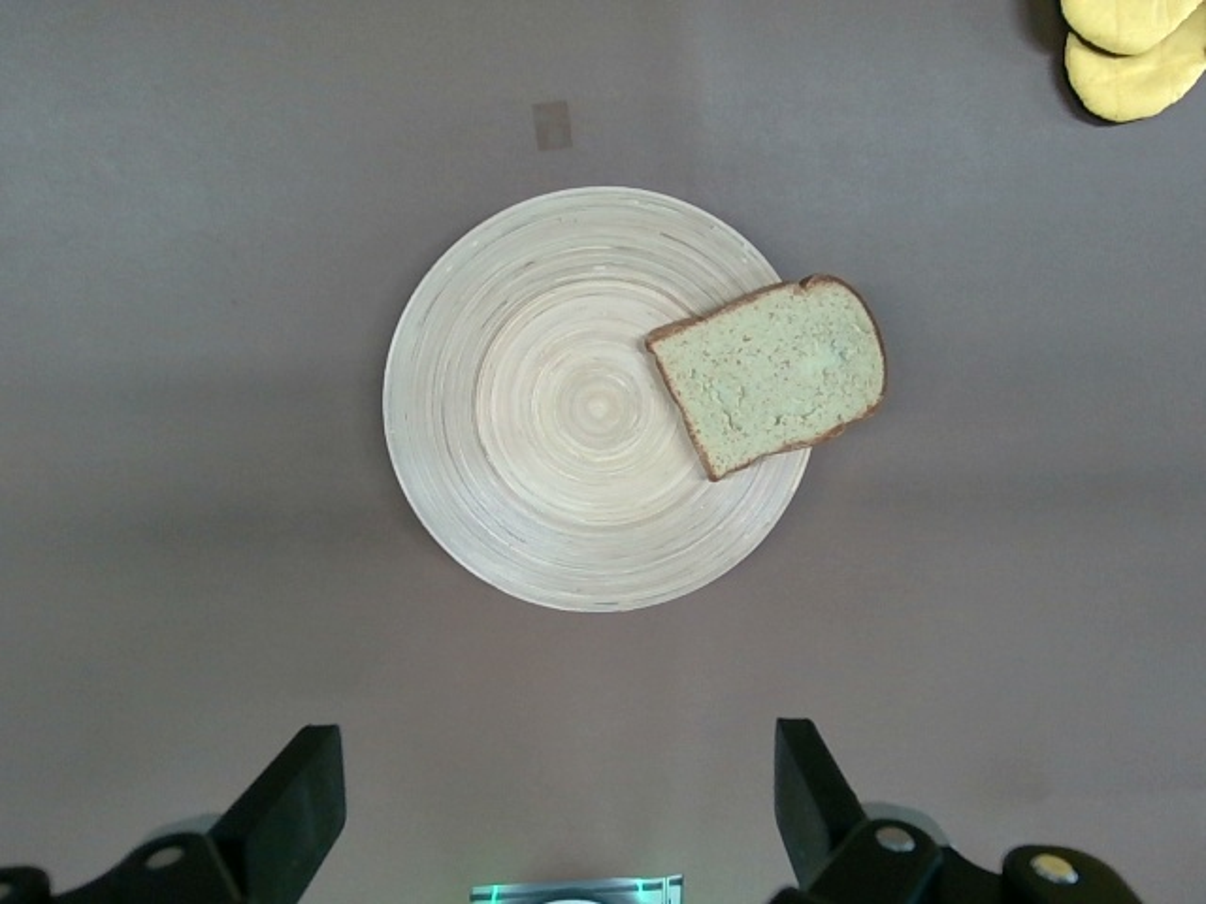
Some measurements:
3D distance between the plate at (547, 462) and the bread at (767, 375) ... 172 mm
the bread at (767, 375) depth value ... 493 mm
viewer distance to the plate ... 546 mm
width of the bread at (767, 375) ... 139 mm
